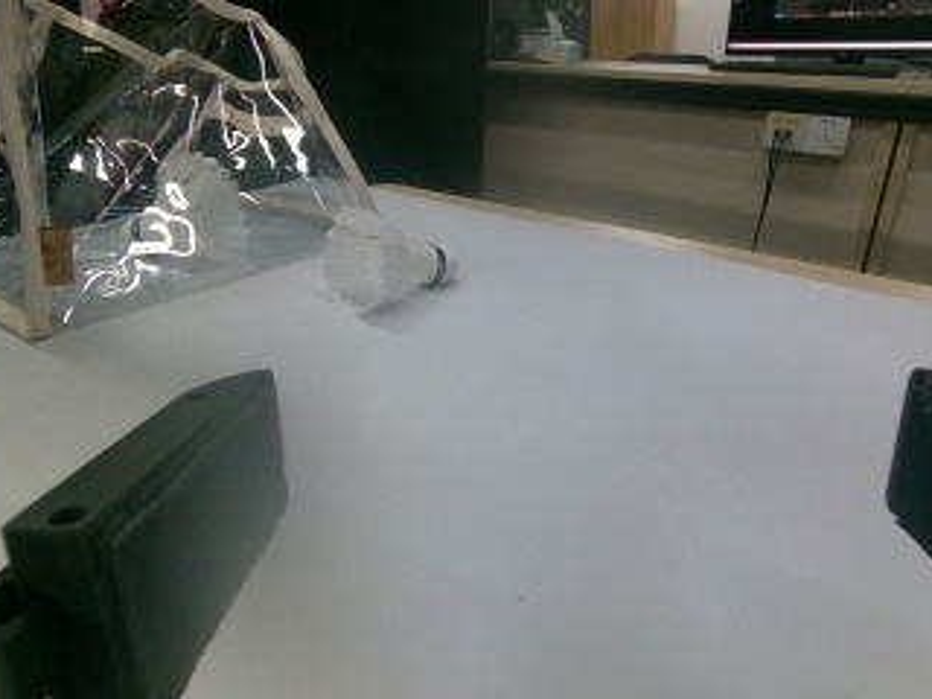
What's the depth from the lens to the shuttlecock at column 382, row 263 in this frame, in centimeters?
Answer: About 35.3 cm
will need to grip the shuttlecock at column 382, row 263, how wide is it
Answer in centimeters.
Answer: About 5.8 cm
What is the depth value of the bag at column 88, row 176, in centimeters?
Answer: About 34.8 cm
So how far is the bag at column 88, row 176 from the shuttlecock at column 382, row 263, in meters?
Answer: About 0.170 m
